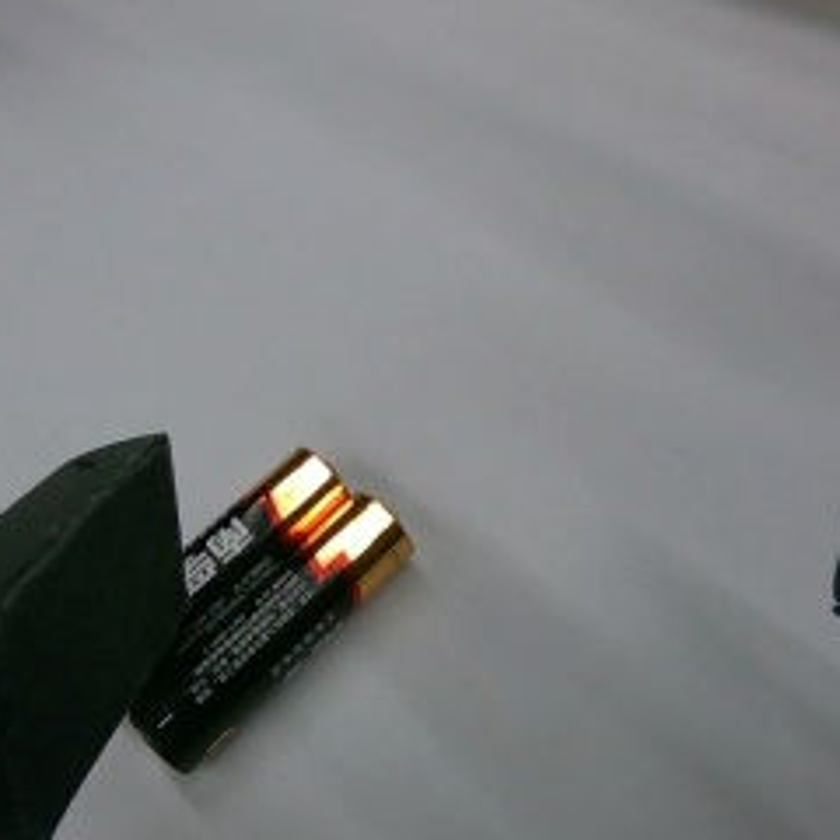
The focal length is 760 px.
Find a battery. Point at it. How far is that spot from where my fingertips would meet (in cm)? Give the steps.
Where the fingertips would meet: pixel (499, 463), depth ≈ 11.2 cm
Battery: pixel (243, 652), depth ≈ 11.8 cm
Ahead = object depth - fingertip depth = 11.8 - 11.2 = 0.6 cm
Right of the fingertips ≈ -3.9 cm
Down from the fingertips ≈ 3.0 cm
Total distance = sqrt(ahead^2 + right^2 + down^2) = sqrt(0.6^2 + (-3.9)^2 + 3.0^2) = 5.0 cm
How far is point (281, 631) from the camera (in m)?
0.12
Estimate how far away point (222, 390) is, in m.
0.16
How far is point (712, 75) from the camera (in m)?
0.20
